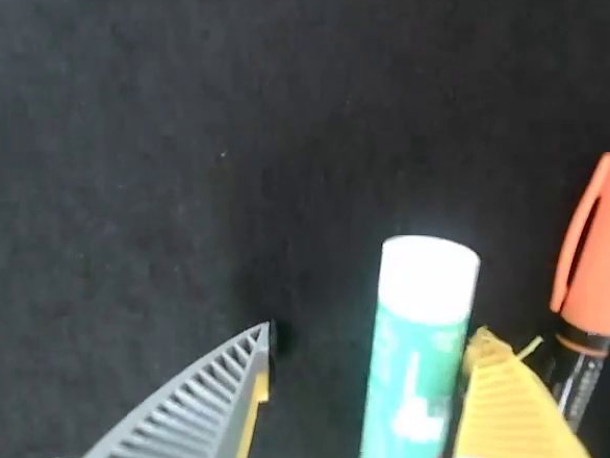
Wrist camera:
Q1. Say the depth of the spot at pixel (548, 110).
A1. 11.8 cm from the camera.

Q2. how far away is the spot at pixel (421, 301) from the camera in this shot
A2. About 11.2 cm from the camera.

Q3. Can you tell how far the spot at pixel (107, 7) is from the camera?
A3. The camera is 11.5 cm from the spot at pixel (107, 7).

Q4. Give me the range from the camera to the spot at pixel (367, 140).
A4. The spot at pixel (367, 140) sits about 12.2 cm away.

